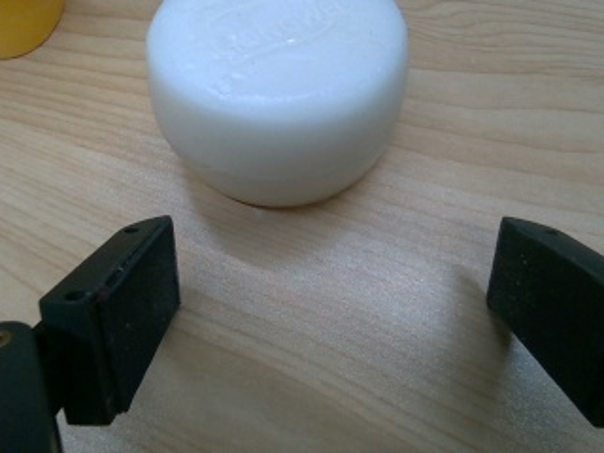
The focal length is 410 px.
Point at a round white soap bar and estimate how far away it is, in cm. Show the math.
Pixel: (278, 70)
Edges: (153, 102), (401, 102)
Apparent size = 401 - 153 = 248 px
Physical size ~ 5.8 cm
Depth = focal length * physical size / apparent size = 410 * 5.8 / 248 = 9.6 cm
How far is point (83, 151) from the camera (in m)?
0.12
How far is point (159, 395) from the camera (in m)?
0.09
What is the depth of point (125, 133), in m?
0.13
